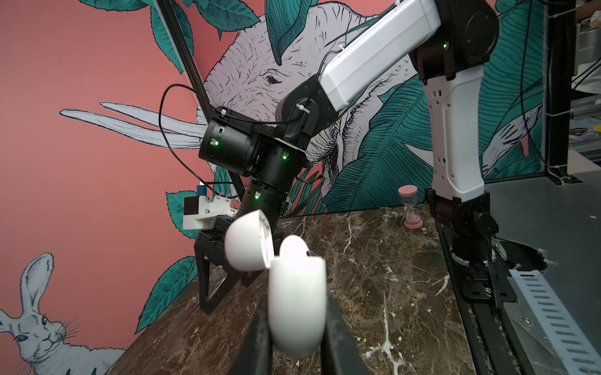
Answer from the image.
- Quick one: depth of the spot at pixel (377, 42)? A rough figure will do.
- 27 centimeters
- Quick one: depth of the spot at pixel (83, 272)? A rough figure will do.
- 52 centimeters
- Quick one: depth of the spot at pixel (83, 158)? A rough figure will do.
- 55 centimeters
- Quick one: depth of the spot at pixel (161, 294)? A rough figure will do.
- 66 centimeters
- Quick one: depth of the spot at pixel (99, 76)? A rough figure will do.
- 60 centimeters
